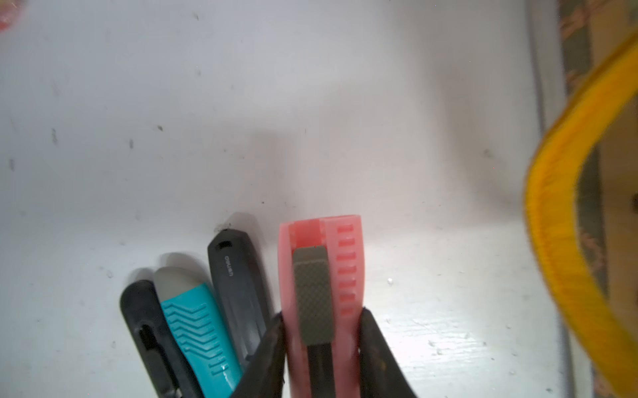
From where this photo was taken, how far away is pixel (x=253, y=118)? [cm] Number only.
16.7

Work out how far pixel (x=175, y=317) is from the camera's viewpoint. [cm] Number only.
15.0

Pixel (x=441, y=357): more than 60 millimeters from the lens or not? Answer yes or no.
yes

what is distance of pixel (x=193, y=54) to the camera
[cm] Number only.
17.1

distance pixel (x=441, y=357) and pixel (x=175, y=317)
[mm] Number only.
182

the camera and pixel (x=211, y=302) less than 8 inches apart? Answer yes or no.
yes

